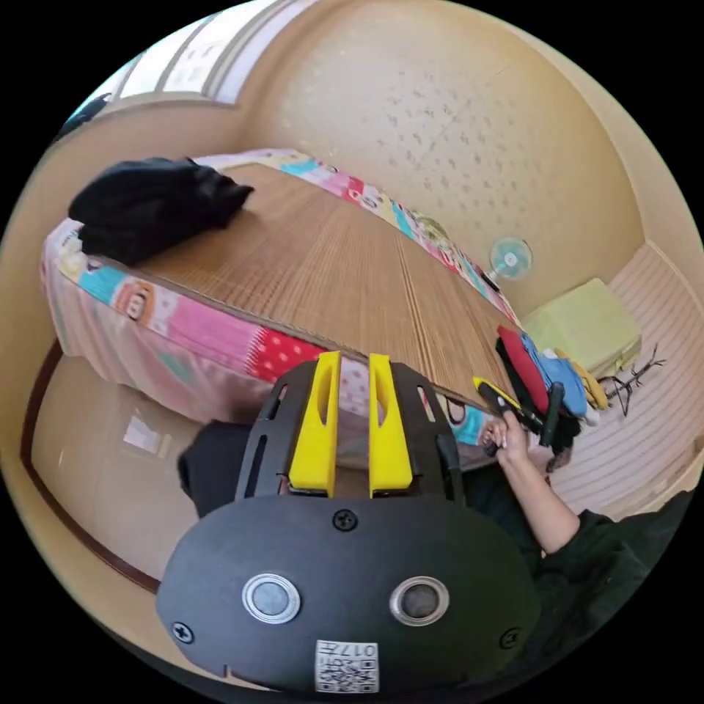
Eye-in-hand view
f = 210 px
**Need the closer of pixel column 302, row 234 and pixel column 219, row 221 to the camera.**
pixel column 219, row 221

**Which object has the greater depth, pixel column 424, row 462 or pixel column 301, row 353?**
pixel column 301, row 353

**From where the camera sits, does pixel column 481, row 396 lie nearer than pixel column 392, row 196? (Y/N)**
Y

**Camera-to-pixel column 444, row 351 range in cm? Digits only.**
40.4

